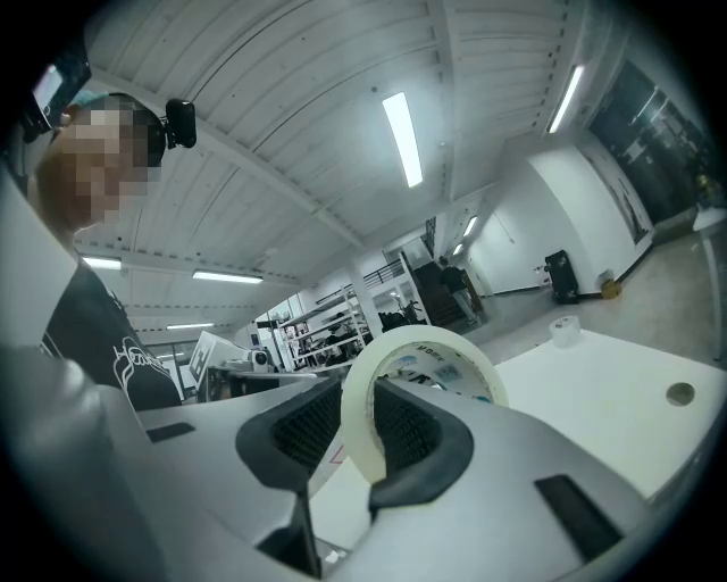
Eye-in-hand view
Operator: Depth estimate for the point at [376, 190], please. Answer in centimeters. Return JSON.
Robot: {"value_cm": 212}
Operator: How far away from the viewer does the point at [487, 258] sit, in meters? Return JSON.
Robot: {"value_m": 4.15}
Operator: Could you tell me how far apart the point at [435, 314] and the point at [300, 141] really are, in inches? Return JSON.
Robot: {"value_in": 203}
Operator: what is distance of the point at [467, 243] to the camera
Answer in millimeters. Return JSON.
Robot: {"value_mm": 4374}
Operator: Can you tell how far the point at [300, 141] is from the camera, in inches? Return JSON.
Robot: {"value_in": 45}
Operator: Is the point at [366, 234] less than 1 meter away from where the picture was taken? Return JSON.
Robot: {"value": false}
